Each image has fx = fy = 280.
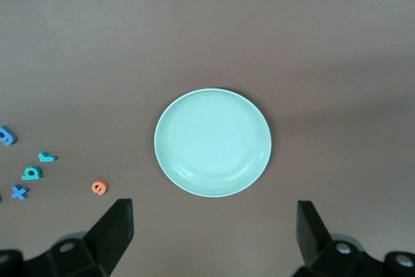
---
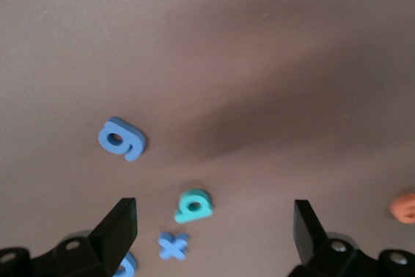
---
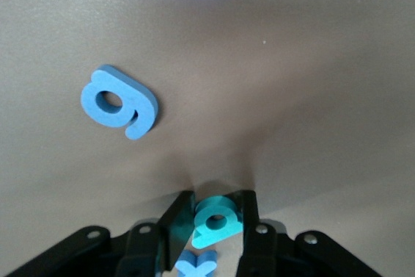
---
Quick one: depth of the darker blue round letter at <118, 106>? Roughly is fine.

~131 mm

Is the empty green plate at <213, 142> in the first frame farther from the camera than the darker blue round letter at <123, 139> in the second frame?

Yes

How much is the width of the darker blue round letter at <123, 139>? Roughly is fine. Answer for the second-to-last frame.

~34 mm

